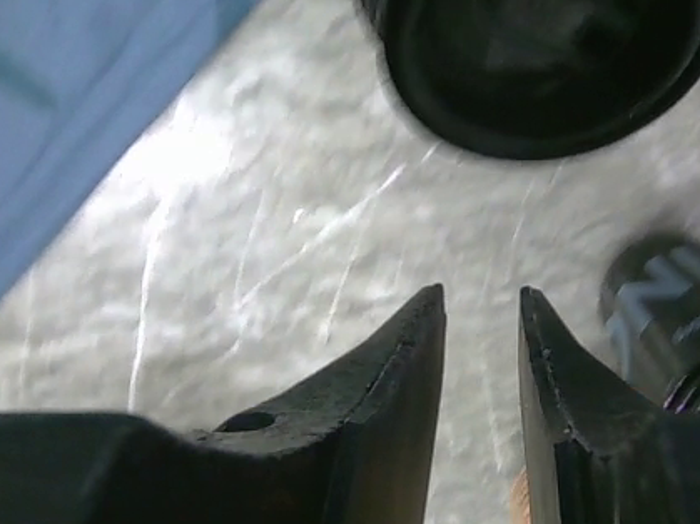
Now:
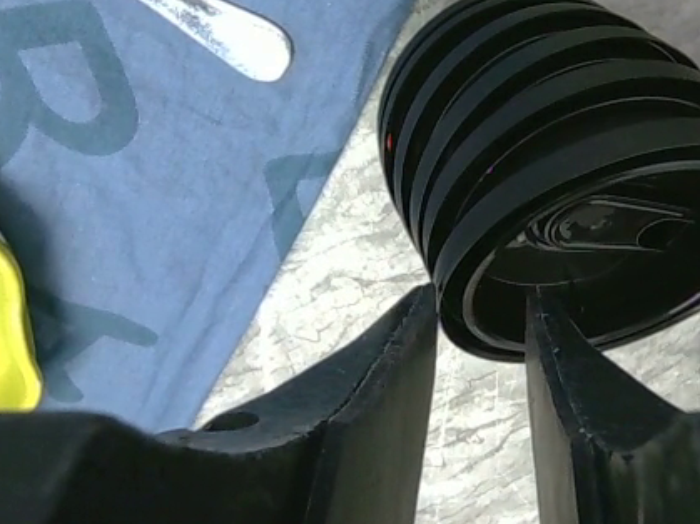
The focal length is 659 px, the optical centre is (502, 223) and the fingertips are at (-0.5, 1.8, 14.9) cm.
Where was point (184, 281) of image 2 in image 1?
[105, 42]
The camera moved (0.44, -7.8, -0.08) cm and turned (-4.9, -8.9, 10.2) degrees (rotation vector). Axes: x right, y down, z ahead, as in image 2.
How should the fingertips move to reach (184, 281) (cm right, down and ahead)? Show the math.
Match in image 1: (105, 42)
Lens distortion: small
Corrected for the turn = (105, 42) rotated by (4.9, 8.9, -10.2) degrees = (198, 58)
Parallax in y = 58 - 281 = -223 px
Pixels from centre = 58 - 223 = -165 px
Depth = (focal length * move down - pixels from centre * move ahead) / parallax = (659 * (-7.8) - (-165) * (-0.08)) / (-223) = (-5140.2 - 13.2) / (-223) = -5153.4 / (-223) = 23.1 cm
Right of the camera = (x - centre x) * depth / focal length = (184 - 502) * 23.1 / 659 = -11.1 cm
Down from the camera = (y - centre y) * depth / focal length = (281 - 223) * 23.1 / 659 = 2.0 cm
From the fingertips = (right, down, depth) - fingertips = (-11.1, 2.0, 23.1) - (-0.5, 1.8, 14.9) = (-10.6, 0.2, 8.2) cm
Between the fingers? no
